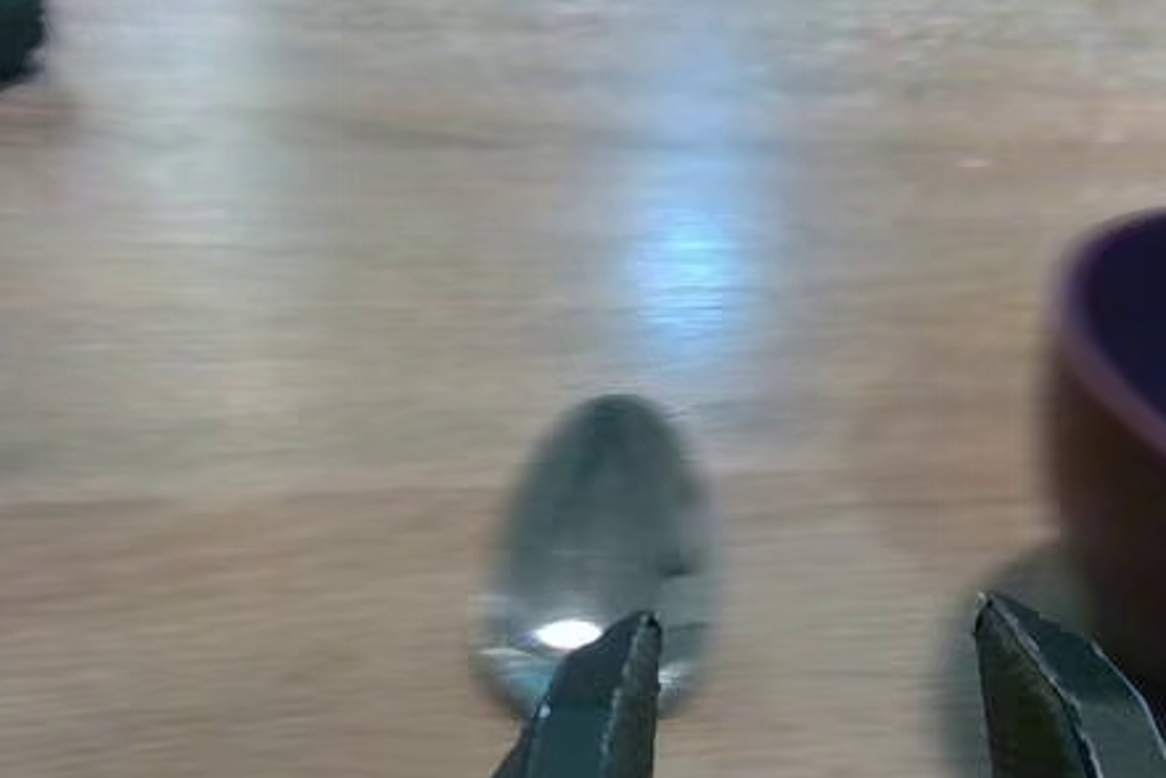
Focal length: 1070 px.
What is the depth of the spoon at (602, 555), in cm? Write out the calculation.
Actual size ≈ 3.8 cm
Edges: (490, 555), (709, 555)
Apparent size = 709 - 490 = 219 px
Depth = focal length · actual size / apparent size = 1070 · 3.8 / 219 = 18.6 cm
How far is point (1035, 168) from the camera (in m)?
0.356
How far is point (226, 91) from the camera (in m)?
0.361
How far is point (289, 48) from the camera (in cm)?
39.2
